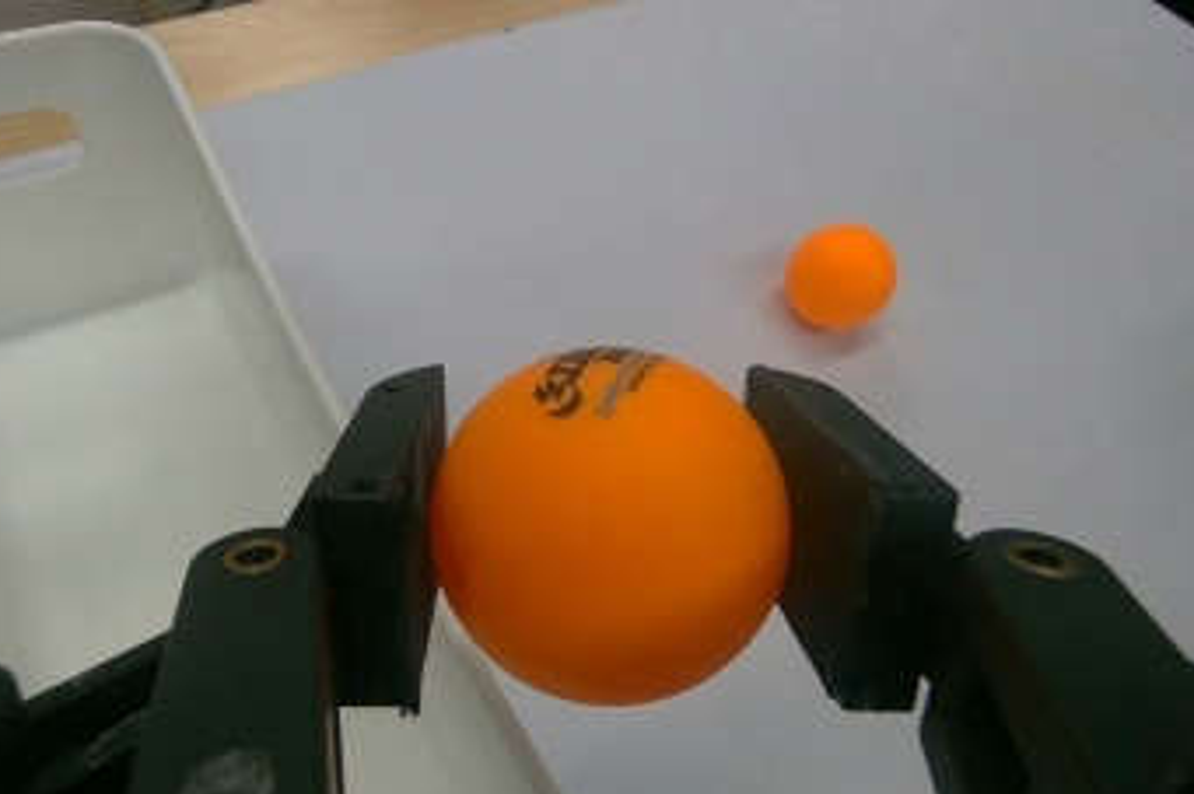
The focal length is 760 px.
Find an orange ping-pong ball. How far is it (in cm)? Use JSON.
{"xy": [611, 526], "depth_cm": 7.7}
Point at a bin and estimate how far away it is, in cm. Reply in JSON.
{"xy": [1, 403], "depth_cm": 25.0}
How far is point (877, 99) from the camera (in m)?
0.390
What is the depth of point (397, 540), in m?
0.076
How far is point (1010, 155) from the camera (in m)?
0.377
